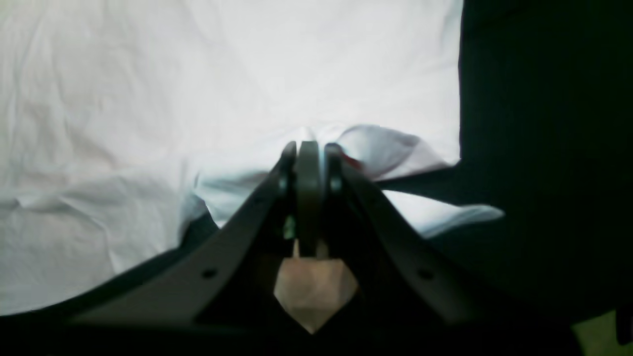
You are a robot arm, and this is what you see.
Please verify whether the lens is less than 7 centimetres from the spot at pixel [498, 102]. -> No
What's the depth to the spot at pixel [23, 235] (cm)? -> About 30.1 centimetres
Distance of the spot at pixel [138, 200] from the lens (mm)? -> About 256 millimetres
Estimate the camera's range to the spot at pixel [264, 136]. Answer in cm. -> About 21.5 centimetres
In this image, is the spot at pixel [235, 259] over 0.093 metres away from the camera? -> No
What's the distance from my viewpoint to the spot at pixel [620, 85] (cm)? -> About 15.9 centimetres
